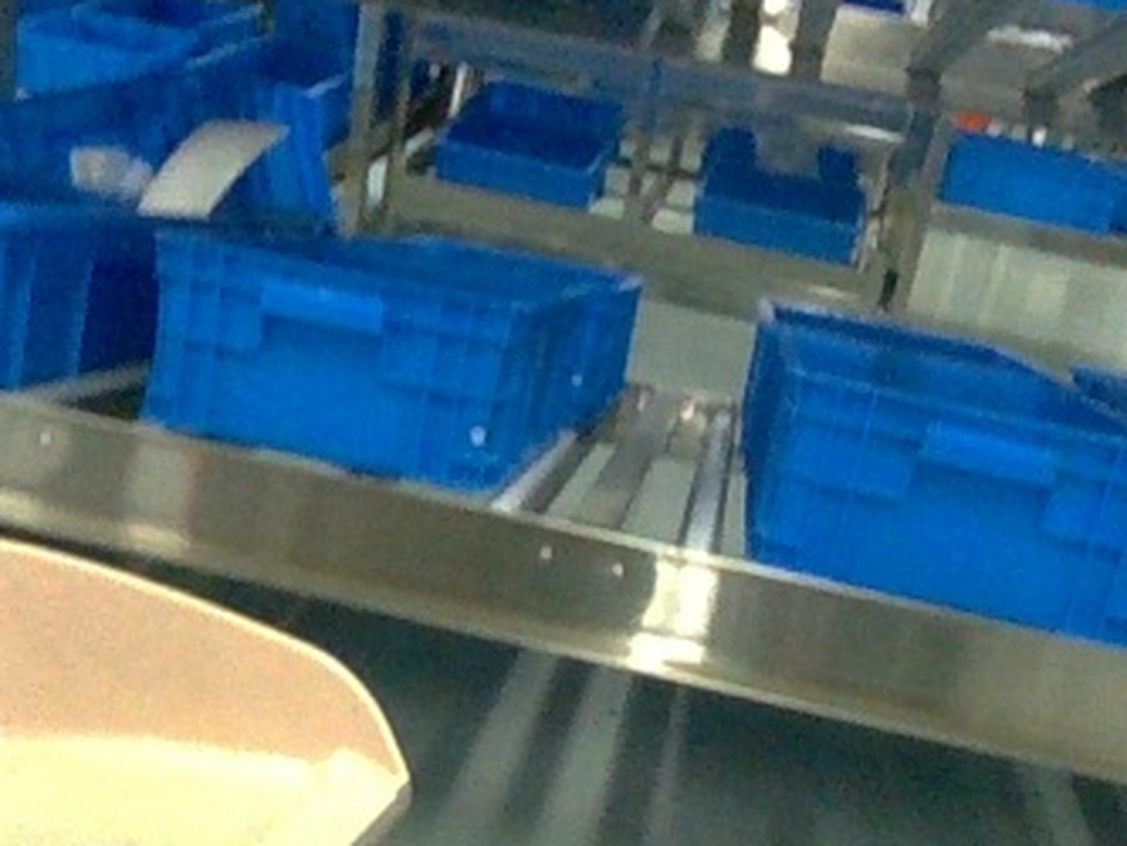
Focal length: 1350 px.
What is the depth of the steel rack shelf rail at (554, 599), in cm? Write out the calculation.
Physical size: about 9.3 cm
Endpoints: (544, 648), (571, 529)
Size in pixels = sqrt((571 - 544)^2 + (648 - 529)^2) = 122 px
Depth = focal length * physical size / size in pixels = 1350 * 9.3 / 122 = 102.9 cm
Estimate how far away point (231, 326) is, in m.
1.118
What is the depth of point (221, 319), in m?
1.119
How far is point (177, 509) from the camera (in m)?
1.055
